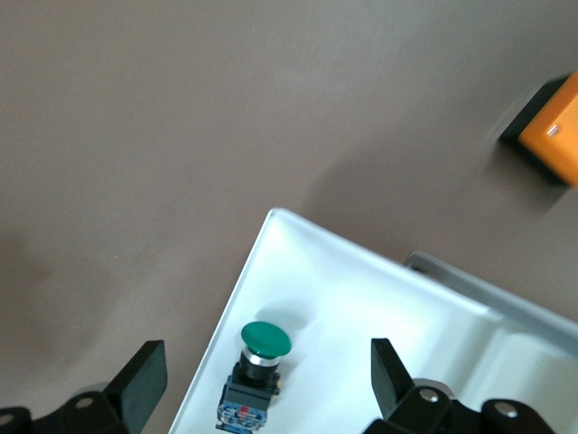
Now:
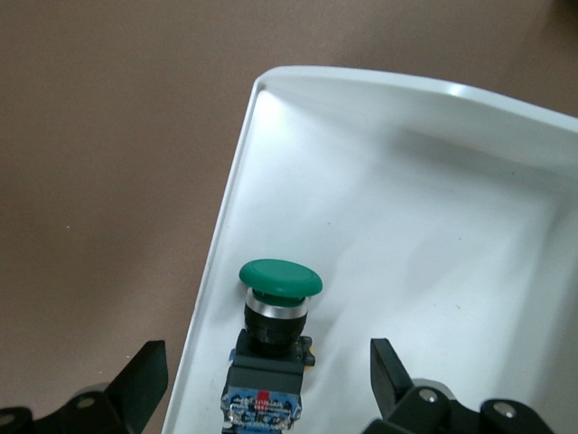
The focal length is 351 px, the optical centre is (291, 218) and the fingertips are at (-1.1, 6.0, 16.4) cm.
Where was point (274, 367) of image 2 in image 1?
[253, 393]
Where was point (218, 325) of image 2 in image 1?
[221, 357]
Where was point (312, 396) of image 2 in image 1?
[275, 411]
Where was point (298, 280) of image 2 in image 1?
[276, 343]
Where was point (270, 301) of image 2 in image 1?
[257, 354]
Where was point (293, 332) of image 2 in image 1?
[269, 373]
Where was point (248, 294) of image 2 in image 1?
[244, 345]
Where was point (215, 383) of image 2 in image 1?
[213, 393]
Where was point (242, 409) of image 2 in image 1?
[230, 415]
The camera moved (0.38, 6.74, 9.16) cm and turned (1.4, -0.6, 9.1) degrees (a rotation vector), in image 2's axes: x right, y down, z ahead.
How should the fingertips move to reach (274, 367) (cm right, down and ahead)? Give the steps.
Same point in image 1: (253, 393)
Lens distortion: small
Corrected for the turn = (253, 393) rotated by (-1.4, 0.6, -9.1) degrees = (285, 407)
Parallax in y = 407 − 367 = 40 px
Pixels from centre = 407 − 218 = 189 px
Depth = (focal length × move down − pixels from centre × move ahead) / parallax = (351 × 6.74 − 189 × 9.16) / 40 = (2365.74 − 1731.24) / 40 = 634.5 / 40 = 15.9 cm
Right of the camera = (x − centre x) × depth / focal length = (274 − 291) × 15.9 / 351 = -0.8 cm
Down from the camera = (y − centre y) × depth / focal length = (367 − 218) × 15.9 / 351 = 6.7 cm
From the fingertips = (right, down, depth) − fingertips = (-0.8, 6.7, 15.9) − (-1.1, 6.0, 16.4) = (0.3, 0.7, -0.5) cm
Between the fingers? yes
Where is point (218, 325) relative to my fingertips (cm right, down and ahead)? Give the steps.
Same point in image 1: (221, 357)
Lens distortion: small
Corrected for the turn = (221, 357) rotated by (-1.4, 0.6, -9.1) degrees = (248, 376)
Parallax in y = 376 − 325 = 51 px
Pixels from centre = 376 − 218 = 158 px
Depth = (focal length × move down − pixels from centre × move ahead) / parallax = (351 × 6.74 − 158 × 9.16) / 51 = (2365.74 − 1447.28) / 51 = 918.46 / 51 = 18.0 cm
Right of the camera = (x − centre x) × depth / focal length = (218 − 291) × 18.0 / 351 = -3.7 cm
Down from the camera = (y − centre y) × depth / focal length = (325 − 218) × 18.0 / 351 = 5.5 cm
From the fingertips = (right, down, depth) − fingertips = (-3.7, 5.5, 18.0) − (-1.1, 6.0, 16.4) = (-2.6, -0.5, 1.6) cm
Between the fingers? no
